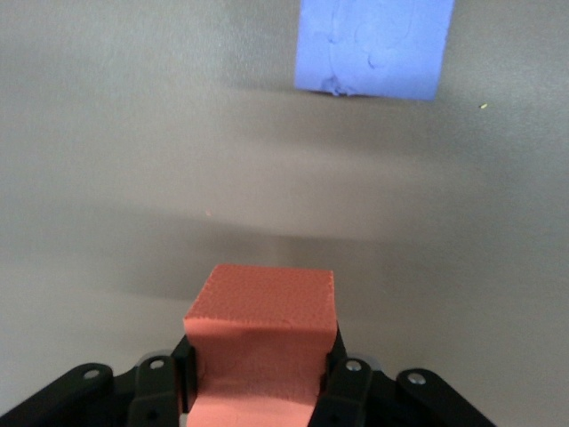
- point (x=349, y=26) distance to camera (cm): 13.8
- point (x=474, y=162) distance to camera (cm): 21.3
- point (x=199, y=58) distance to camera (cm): 19.8
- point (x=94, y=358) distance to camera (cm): 28.2
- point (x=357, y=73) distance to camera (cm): 14.5
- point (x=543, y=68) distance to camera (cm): 19.3
